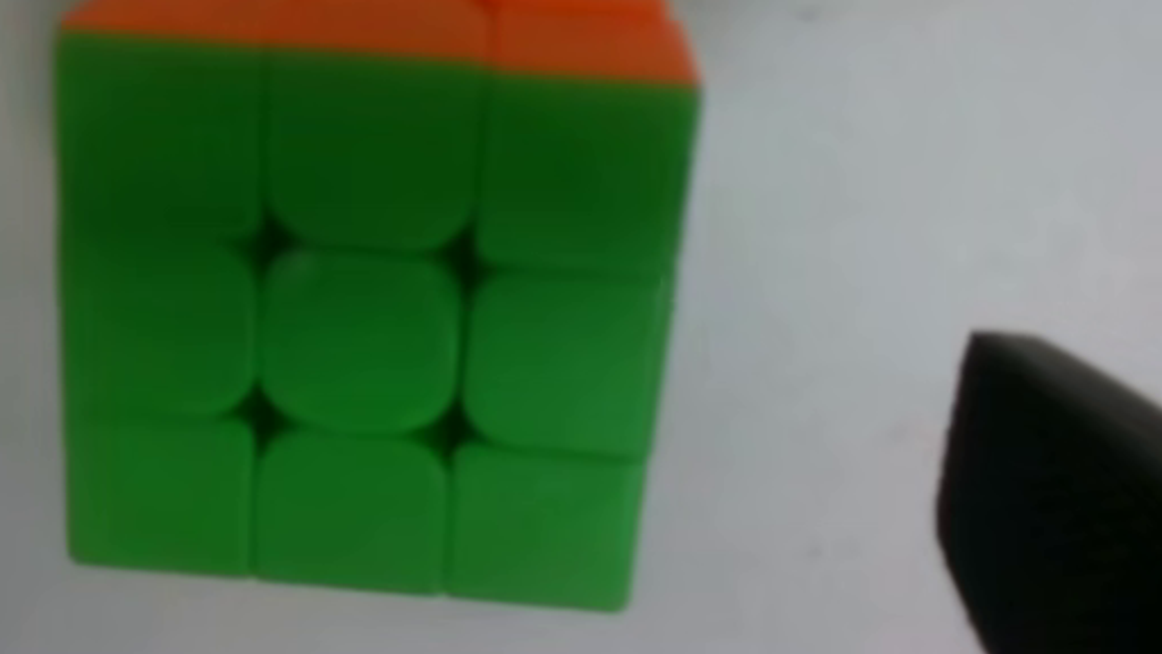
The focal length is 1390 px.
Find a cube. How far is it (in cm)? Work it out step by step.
Pixel: (380, 148)
Endpoints: (60, 260), (675, 260)
Size in the image = 675 − 60 = 615 px
Real size ≈ 5.6 cm
Depth = focal length × real size ÷ size in the image = 1390 × 5.6 ÷ 615 = 12.7 cm
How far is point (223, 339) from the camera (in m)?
0.13
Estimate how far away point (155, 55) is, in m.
0.12
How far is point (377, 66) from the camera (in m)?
0.12
